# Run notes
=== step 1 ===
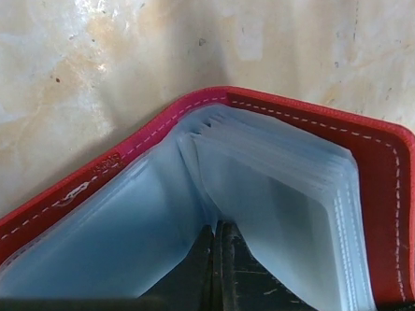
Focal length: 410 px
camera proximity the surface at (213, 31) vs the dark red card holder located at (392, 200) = the dark red card holder located at (392, 200)
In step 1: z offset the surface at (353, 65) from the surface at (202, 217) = 4.1 cm
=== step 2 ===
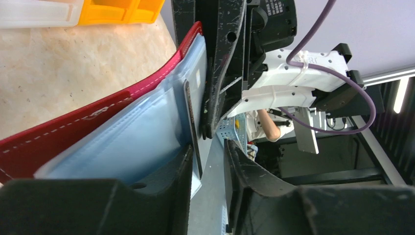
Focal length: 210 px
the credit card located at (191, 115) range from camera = 12.6 cm
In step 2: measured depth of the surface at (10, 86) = 21.8 cm
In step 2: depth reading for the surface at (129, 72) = 41.7 cm
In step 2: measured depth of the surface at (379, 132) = 388.9 cm
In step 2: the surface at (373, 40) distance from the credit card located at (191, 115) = 79.2 cm
